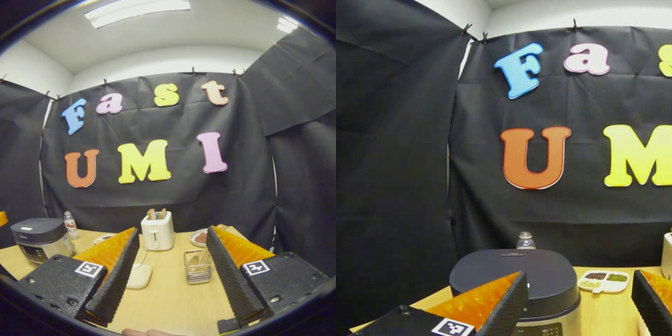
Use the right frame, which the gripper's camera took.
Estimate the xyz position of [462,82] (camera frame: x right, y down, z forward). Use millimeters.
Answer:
(-256, -497, 1123)

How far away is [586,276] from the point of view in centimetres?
61.0

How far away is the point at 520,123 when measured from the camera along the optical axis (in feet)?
3.15

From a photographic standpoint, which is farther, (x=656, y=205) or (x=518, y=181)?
(x=518, y=181)

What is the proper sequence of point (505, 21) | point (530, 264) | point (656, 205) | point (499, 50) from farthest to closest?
point (505, 21)
point (499, 50)
point (656, 205)
point (530, 264)

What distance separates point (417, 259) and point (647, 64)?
4.521ft

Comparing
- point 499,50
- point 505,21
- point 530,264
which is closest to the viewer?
point 530,264

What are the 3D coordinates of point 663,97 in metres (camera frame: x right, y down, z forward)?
(0.627, -0.353, 0.724)

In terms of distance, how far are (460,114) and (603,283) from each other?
1.00 metres

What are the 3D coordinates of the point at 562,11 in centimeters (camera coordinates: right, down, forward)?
(24.8, -119.8, 115.3)

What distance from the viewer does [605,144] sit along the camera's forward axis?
31.56 inches

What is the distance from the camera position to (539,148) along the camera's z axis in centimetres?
90.3

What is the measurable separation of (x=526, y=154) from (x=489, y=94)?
404 mm

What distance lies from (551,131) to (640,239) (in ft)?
1.99

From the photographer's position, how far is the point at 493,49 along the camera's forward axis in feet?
3.70

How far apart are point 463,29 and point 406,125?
0.72 m

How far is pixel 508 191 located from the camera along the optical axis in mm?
923

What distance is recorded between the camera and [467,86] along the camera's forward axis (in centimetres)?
110.6

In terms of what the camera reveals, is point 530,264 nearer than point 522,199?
Yes

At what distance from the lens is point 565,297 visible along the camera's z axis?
0.26 meters

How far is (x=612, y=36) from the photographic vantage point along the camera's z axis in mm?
875

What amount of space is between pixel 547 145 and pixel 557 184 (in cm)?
18.7

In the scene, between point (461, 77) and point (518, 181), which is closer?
point (518, 181)
